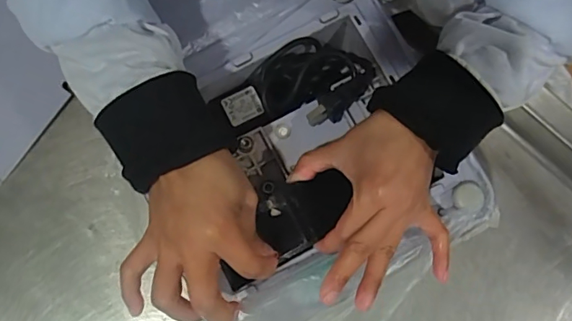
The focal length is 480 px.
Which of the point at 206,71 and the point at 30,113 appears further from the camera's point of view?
the point at 30,113

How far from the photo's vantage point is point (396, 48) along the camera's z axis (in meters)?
0.39

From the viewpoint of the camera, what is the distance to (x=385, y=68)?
392 mm

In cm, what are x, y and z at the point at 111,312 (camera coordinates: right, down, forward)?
(-17.4, 15.2, 48.2)

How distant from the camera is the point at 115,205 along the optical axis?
49.9 centimetres

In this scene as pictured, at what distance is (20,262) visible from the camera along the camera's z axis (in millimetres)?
492

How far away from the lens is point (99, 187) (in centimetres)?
50.3

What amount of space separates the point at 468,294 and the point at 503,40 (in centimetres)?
26.3

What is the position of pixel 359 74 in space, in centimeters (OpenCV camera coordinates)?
(6.1, -7.1, 39.4)

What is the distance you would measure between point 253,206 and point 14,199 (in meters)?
0.32

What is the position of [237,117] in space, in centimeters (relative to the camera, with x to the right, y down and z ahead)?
(-4.1, -3.7, 40.6)

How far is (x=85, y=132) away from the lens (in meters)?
0.51

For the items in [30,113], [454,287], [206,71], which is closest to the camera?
[206,71]

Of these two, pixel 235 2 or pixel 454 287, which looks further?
pixel 454 287

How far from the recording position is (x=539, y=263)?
46.6 centimetres

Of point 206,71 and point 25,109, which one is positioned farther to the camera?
point 25,109

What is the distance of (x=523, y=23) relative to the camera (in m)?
0.32

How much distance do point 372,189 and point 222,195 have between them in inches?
3.85

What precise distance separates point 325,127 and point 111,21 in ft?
0.59

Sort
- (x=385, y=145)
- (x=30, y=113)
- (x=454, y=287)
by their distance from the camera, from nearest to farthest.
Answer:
(x=385, y=145)
(x=454, y=287)
(x=30, y=113)

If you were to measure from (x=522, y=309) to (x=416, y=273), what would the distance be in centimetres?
18.1

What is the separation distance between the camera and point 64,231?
1.625 ft

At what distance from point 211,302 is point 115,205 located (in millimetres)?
252
